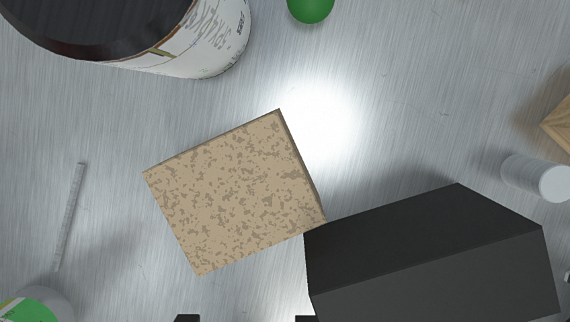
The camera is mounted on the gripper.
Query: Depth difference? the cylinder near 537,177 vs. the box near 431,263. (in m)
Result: 0.038
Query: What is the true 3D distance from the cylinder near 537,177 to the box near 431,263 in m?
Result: 0.089
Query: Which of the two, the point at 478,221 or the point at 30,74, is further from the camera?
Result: point at 30,74
